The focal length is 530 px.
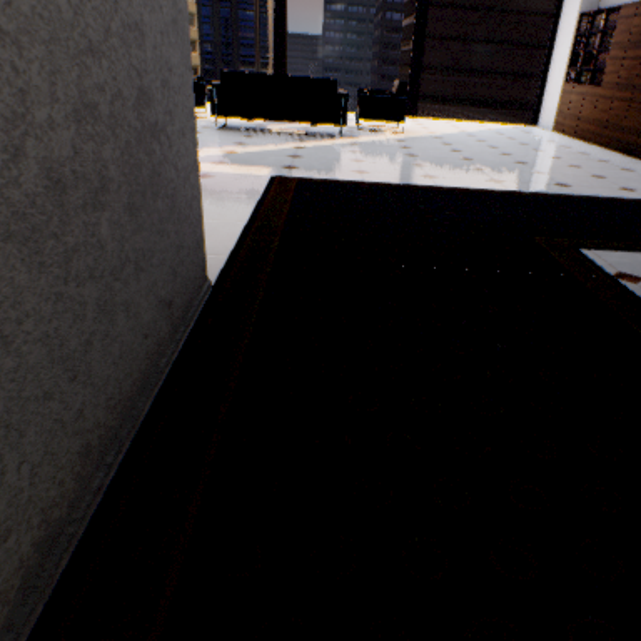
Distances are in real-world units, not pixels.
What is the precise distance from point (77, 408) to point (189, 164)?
4.20 feet

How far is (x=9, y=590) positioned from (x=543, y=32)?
73.5m

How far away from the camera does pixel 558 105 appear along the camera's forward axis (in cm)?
1144

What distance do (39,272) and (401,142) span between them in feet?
26.1

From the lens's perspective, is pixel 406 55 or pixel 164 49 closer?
pixel 164 49

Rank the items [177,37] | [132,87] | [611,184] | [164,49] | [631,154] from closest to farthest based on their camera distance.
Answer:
[132,87] → [164,49] → [177,37] → [611,184] → [631,154]

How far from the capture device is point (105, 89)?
1428 mm

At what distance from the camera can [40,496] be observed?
1117 millimetres

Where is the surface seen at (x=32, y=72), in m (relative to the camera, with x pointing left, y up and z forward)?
(0.53, 0.46, 1.09)

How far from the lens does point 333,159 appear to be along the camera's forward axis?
656 cm

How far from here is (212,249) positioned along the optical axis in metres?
3.28

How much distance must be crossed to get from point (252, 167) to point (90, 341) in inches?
185

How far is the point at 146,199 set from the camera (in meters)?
1.74

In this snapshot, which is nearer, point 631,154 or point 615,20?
point 631,154

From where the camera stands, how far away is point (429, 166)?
21.4ft

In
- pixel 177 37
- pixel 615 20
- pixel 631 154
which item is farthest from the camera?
pixel 615 20

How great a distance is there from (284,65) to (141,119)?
1171 centimetres

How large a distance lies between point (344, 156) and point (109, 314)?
5815 millimetres

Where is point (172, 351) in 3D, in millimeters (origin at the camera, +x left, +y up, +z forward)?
(536, -124, 2021)

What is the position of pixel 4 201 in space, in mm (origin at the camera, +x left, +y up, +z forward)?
(544, 201, 997)

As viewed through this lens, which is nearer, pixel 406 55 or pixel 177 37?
pixel 177 37

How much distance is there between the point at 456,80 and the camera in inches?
2508

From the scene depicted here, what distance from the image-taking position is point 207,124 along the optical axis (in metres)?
8.97
